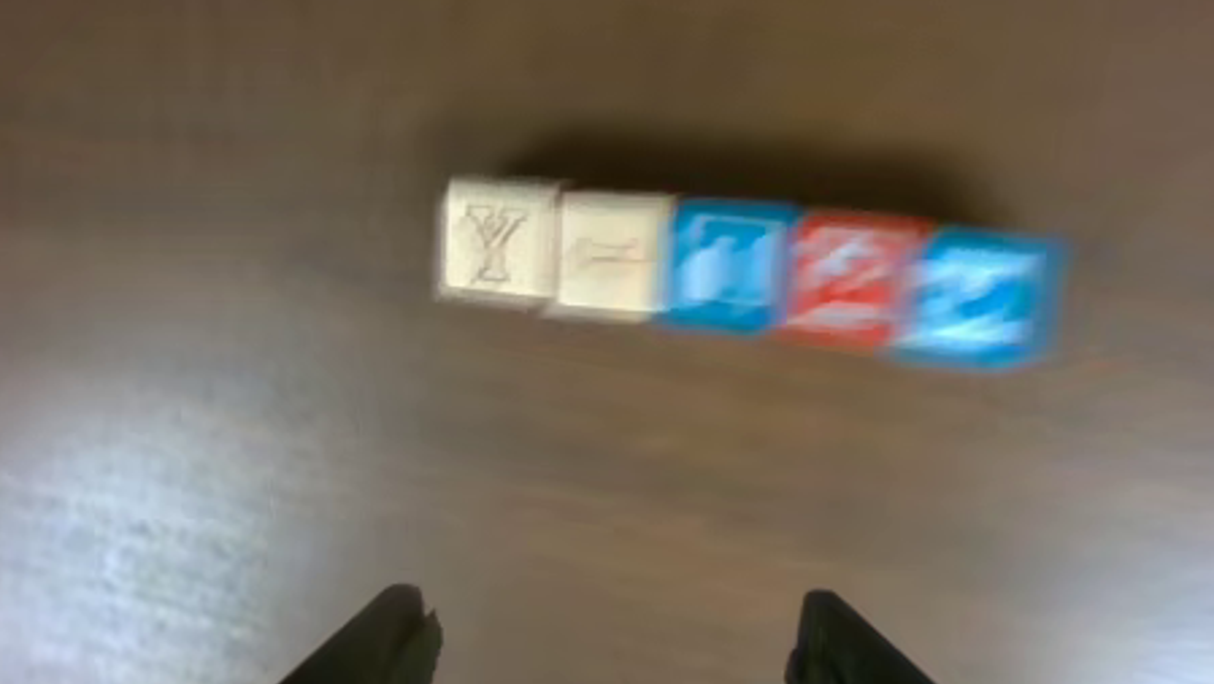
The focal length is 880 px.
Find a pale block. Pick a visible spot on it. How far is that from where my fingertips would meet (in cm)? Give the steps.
Where the fingertips would meet: pixel (604, 632), depth: about 9.5 cm
Pale block: pixel (609, 220), depth: about 22.8 cm
Forward = object depth - fingertip depth = 22.8 - 9.5 = 13.3 cm
Right of the fingertips: about 0.1 cm
Down from the fingertips: about -5.8 cm
Distance = sqrt(forward^2 + right^2 + down^2) = sqrt(13.3^2 + 0.1^2 + (-5.8)^2) = 14.5 cm
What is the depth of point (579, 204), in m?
0.230
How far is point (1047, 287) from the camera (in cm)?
23.8
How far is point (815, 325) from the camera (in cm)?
22.2
